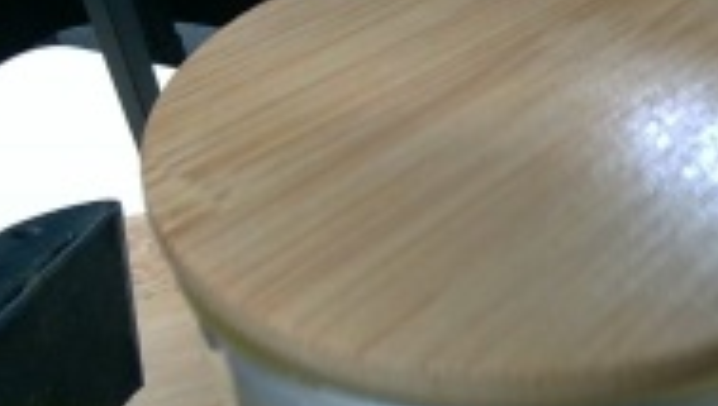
Prompt: what is distance of the point at (13, 377) to the camera
No need to be exact. Use a full sentence.
Response: From the lens, the point at (13, 377) is about 7 centimetres away.

Prompt: closer to camera: the point at (153, 335) or the point at (169, 195)? Use a full sentence.
Response: Comparing the point at (153, 335) with the point at (169, 195), the nearer to the camera is the point at (169, 195).

Prompt: From where this photo was taken, how far away is the point at (377, 214)? No need to be exact. Use a full sentence.
Response: The depth at the point at (377, 214) is 6 centimetres.

Prompt: From the point at (377, 214), how far is the point at (169, 195)? No need to be exact. Use a full sentence.
Response: The vector from the point at (377, 214) to the point at (169, 195) has a length of 2 centimetres.

Prompt: nearer the camera? the point at (89, 237) or the point at (708, 233)
Use a full sentence.
Response: In the depth comparison of the point at (89, 237) and the point at (708, 233), the closer one is the point at (708, 233).

Prompt: How far apart are the point at (548, 199) and the point at (89, 237) in real space, point to point? No need to be exact. Use a full sentence.
Response: The point at (89, 237) lies at a distance from the point at (548, 199) of about 5 centimetres.

